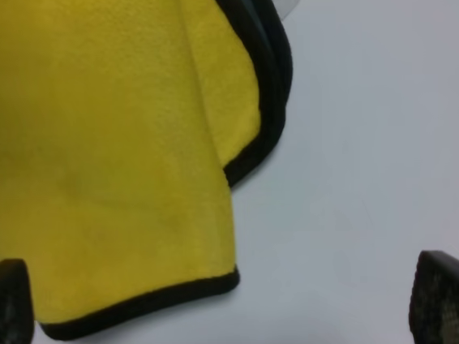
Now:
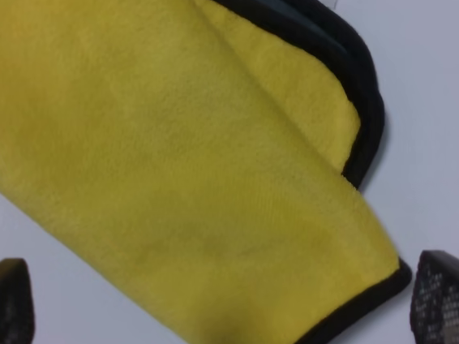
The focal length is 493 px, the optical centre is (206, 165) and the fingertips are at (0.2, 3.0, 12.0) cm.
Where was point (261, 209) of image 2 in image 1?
[138, 168]
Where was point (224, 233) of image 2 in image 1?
[93, 175]
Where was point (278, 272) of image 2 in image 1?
[126, 233]
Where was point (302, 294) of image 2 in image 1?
[139, 262]
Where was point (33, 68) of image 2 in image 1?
out of view
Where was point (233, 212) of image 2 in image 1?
[112, 159]
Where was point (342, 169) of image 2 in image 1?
[225, 165]
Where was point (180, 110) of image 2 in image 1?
[103, 33]
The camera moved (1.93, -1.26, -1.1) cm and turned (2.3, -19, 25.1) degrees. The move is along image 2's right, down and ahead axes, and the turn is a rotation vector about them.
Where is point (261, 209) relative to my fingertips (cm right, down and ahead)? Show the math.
Match in image 1: (138, 168)
Lens distortion: small
Without the rotation = (138, 168) rotated by (-2.3, 19, -25.1) degrees = (310, 181)
Parallax in x = 310 - 261 = 49 px
Pixels from centre = 310 - 206 = 104 px
Depth = (focal length * move right - pixels from centre * move ahead) / parallax = (493 * 1.93 - 104 * (-1.1)) / 49 = (951.49 - (-114.4)) / 49 = 1065.89 / 49 = 21.8 cm
Right of the camera = (x - centre x) * depth / focal length = (261 - 206) * 21.8 / 493 = 2.4 cm
Down from the camera = (y - centre y) * depth / focal length = (209 - 165) * 21.8 / 493 = 1.9 cm
From the fingertips = (right, down, depth) - fingertips = (2.4, 1.9, 21.8) - (0.2, 3.0, 12.0) = (2.2, -1.1, 9.8) cm
Between the fingers? no
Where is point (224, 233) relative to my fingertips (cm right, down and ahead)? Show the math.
Match in image 1: (93, 175)
Lens distortion: small
Without the rotation = (93, 175) rotated by (-2.3, 19, -25.1) degrees = (272, 205)
Parallax in x = 272 - 224 = 48 px
Pixels from centre = 272 - 206 = 66 px
Depth = (focal length * move right - pixels from centre * move ahead) / parallax = (493 * 1.93 - 66 * (-1.1)) / 48 = (951.49 - (-72.6)) / 48 = 1024.09 / 48 = 21.3 cm
Right of the camera = (x - centre x) * depth / focal length = (224 - 206) * 21.3 / 493 = 0.8 cm
Down from the camera = (y - centre y) * depth / focal length = (233 - 165) * 21.3 / 493 = 2.9 cm
From the fingertips = (right, down, depth) - fingertips = (0.8, 2.9, 21.3) - (0.2, 3.0, 12.0) = (0.6, -0.1, 9.3) cm
Between the fingers? no
